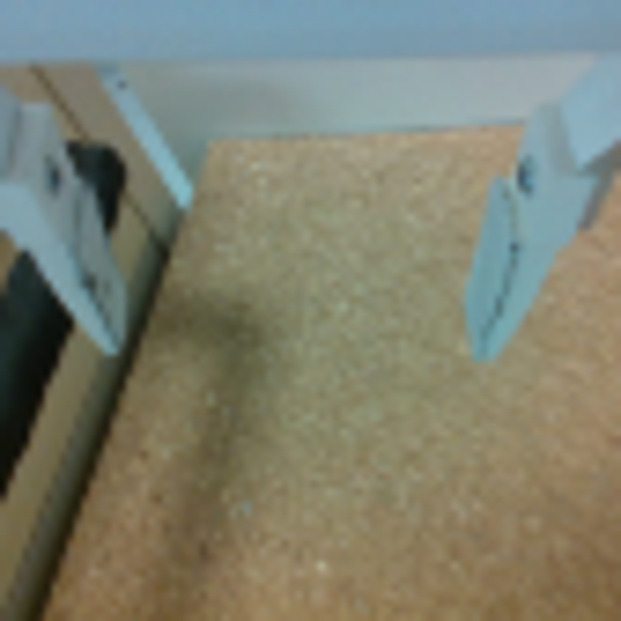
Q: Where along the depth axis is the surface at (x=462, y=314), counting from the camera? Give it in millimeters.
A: 436 mm
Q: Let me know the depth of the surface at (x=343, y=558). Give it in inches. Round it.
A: 15 in
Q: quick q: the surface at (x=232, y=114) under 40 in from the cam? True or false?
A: true
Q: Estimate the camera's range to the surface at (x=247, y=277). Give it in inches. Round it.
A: 19 in
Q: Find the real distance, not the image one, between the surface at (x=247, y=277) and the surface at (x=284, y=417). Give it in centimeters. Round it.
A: 10 cm
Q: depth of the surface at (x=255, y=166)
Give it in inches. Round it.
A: 21 in
